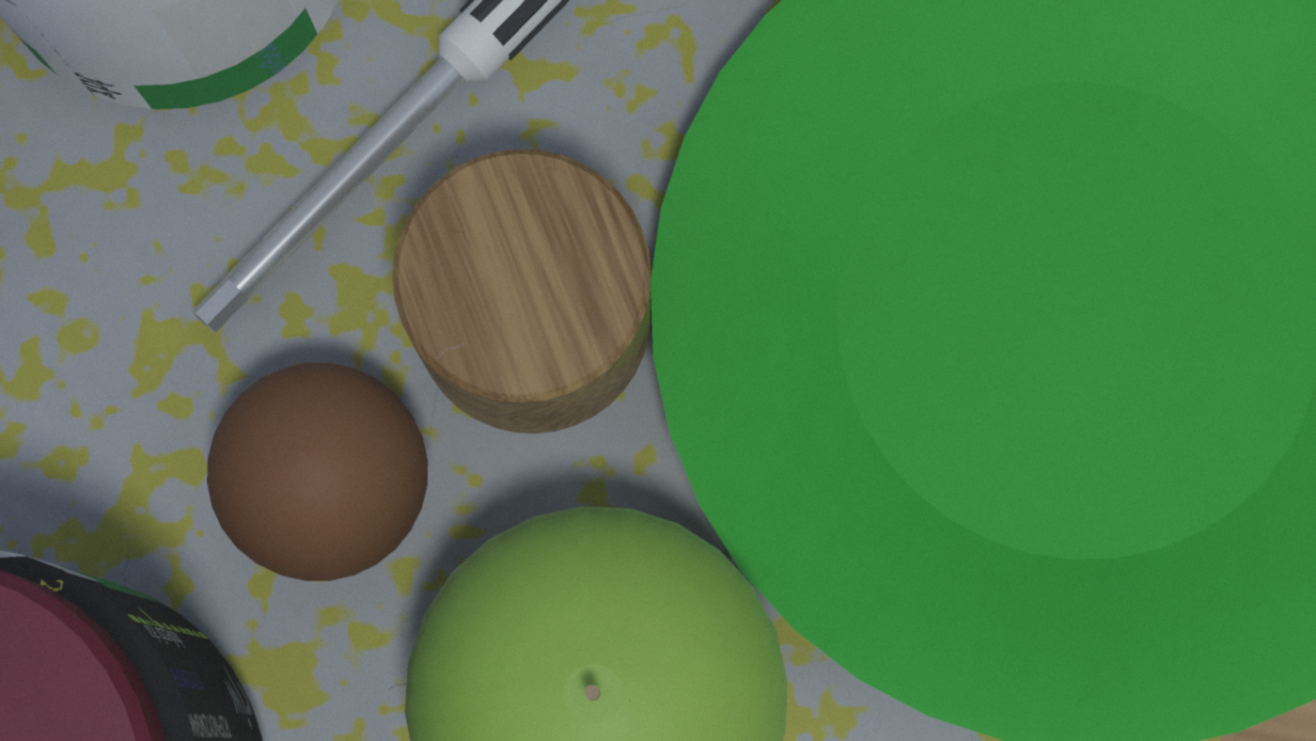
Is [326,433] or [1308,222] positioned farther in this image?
[1308,222]

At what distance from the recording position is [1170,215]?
0.477 metres

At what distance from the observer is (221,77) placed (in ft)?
1.523

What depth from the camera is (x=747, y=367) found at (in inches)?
18.22

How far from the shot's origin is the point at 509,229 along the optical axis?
43.2cm

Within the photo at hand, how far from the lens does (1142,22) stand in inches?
18.80

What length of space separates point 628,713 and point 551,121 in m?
0.141

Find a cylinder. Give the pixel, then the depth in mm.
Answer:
(524, 290), 430 mm

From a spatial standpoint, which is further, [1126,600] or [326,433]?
[1126,600]

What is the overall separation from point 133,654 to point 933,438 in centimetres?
17.0

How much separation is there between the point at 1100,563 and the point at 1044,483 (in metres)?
0.019

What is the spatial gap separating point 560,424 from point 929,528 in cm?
7.7

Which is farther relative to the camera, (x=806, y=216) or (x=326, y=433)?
(x=806, y=216)

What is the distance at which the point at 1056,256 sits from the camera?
1.559ft

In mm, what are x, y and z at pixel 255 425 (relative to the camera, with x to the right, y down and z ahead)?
(-76, 10, 433)

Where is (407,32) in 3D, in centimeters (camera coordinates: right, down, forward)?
(-5.3, -7.2, 48.6)

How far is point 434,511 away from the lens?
1.542 ft

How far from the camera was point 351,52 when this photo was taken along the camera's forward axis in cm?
48.6
